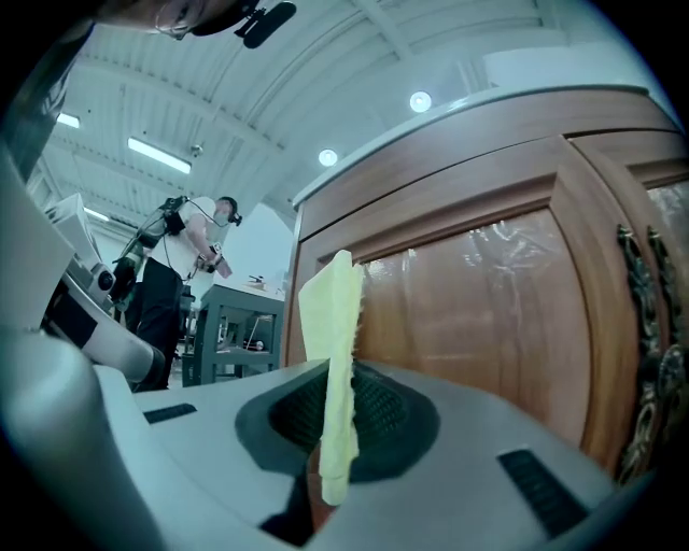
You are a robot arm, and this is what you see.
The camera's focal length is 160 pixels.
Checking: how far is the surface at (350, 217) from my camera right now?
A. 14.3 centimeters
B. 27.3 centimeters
A
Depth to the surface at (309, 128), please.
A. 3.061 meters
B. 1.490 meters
B
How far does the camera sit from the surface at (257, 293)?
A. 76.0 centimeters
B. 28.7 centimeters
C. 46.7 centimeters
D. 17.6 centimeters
A
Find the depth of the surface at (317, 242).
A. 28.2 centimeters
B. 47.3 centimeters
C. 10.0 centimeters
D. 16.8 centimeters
D
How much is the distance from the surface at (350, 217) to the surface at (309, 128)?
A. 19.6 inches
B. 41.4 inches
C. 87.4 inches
C
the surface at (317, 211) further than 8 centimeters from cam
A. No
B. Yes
B
